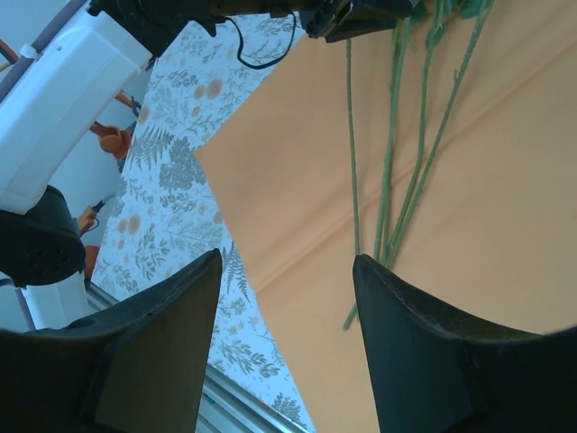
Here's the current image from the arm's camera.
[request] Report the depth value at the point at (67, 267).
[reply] Approx. 0.344m.
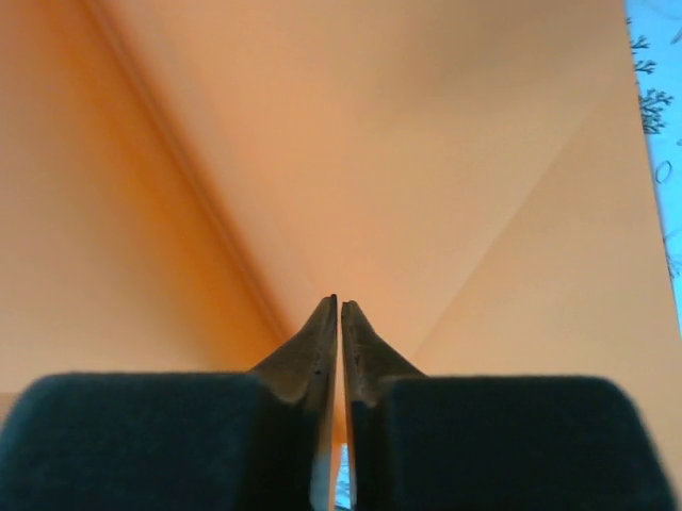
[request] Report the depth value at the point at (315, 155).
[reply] Approx. 0.226m.
